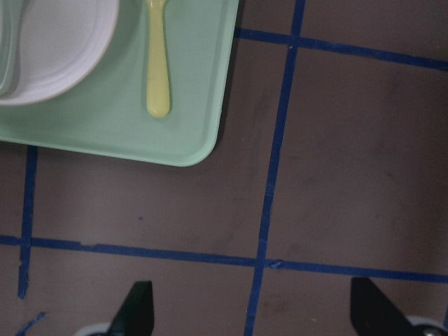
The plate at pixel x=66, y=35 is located 28.3 cm from the end effector's fingertips.
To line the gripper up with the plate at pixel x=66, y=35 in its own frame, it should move 16.3 cm left and 16.8 cm up.
